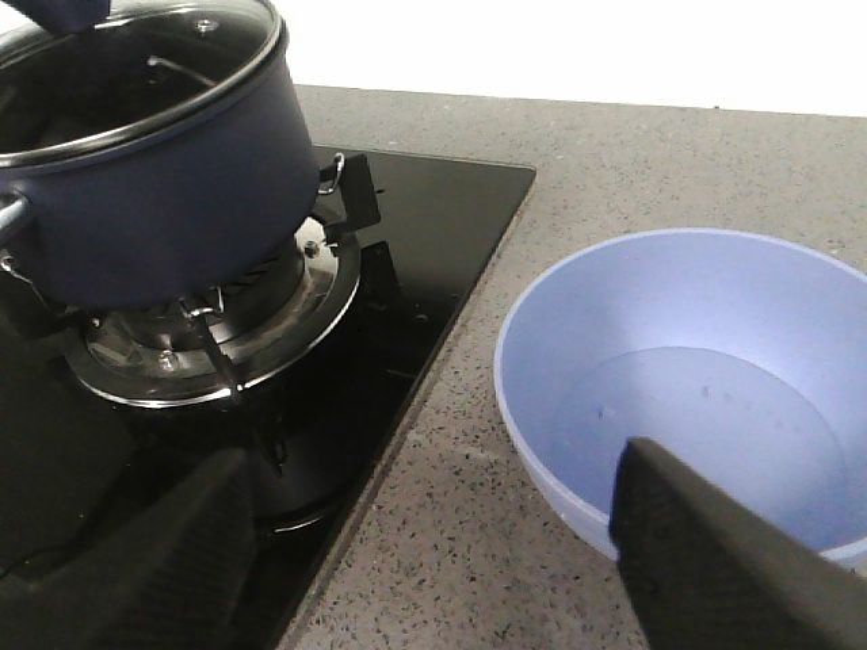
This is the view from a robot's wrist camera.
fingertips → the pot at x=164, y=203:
8 inches
